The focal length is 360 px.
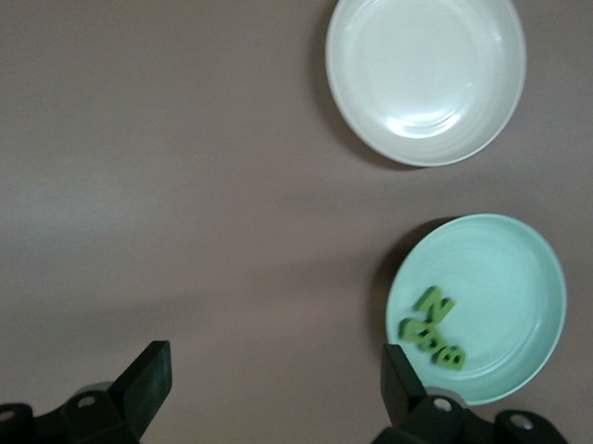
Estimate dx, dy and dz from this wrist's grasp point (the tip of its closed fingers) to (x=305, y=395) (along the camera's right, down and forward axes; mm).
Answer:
(16, 114, 206)

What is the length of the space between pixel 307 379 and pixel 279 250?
0.455 ft

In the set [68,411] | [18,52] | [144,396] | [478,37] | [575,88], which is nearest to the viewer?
[68,411]

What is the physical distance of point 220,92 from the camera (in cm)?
33.5

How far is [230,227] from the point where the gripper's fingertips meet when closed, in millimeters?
200

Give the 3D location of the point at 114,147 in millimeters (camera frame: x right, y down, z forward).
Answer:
(-168, -71, 325)

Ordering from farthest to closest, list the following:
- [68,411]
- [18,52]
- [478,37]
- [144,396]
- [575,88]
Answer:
[575,88] → [478,37] → [18,52] → [144,396] → [68,411]

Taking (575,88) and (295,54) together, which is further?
(575,88)

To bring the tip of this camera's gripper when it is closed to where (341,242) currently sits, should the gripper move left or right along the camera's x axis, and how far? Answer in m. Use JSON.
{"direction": "right", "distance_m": 0.053}

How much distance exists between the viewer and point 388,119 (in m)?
0.353

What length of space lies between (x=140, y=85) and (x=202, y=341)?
24.8 cm

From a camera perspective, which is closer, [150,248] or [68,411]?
[68,411]

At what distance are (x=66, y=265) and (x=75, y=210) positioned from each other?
0.051 meters

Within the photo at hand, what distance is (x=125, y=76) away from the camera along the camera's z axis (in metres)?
0.322

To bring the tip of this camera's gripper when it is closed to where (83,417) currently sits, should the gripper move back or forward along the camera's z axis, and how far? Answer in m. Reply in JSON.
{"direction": "back", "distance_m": 0.063}

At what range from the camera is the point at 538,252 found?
37.3cm

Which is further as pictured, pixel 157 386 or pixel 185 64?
pixel 185 64

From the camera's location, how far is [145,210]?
0.333m

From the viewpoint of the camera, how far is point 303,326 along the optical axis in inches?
14.35

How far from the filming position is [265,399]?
365 mm

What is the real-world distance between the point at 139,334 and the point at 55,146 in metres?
0.188

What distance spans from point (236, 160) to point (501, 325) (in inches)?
13.18

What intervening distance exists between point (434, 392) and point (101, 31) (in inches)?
18.46

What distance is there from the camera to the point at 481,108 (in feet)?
1.192

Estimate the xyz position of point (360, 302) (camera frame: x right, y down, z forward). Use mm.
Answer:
(64, 80, 372)

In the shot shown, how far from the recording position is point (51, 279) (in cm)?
32.6

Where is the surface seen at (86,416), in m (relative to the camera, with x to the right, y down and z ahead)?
(-0.061, 0.055, 0.102)
